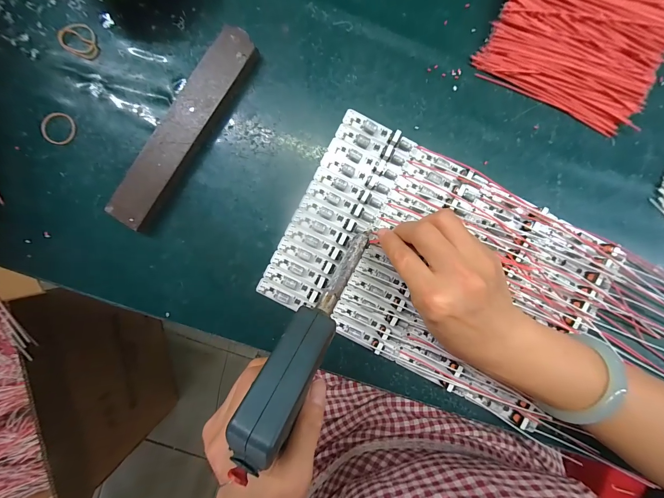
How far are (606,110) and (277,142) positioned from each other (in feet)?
1.00

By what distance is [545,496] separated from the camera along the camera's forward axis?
0.20 m

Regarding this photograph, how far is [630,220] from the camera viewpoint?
27.8 cm

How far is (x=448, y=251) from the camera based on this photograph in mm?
194

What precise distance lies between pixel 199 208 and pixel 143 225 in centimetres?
5.1

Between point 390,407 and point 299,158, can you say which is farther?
point 390,407

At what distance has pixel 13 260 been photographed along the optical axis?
0.848ft

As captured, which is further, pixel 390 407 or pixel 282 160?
pixel 390 407

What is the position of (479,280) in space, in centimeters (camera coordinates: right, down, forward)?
(9.5, 2.1, 18.2)

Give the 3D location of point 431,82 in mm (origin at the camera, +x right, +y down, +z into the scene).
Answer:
(93, -156, 264)

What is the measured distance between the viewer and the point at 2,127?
260mm

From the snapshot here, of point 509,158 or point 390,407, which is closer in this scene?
point 509,158

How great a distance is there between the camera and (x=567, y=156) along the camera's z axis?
0.874ft

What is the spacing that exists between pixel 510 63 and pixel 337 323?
11.35 inches

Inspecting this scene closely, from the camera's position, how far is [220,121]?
0.26m

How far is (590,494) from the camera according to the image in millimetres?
202

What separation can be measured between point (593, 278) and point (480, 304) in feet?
0.52

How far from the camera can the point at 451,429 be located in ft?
1.02

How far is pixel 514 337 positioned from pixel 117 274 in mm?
339

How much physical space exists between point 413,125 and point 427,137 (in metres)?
0.02

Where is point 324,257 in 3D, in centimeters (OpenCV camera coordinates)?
(-0.8, 0.8, 26.6)
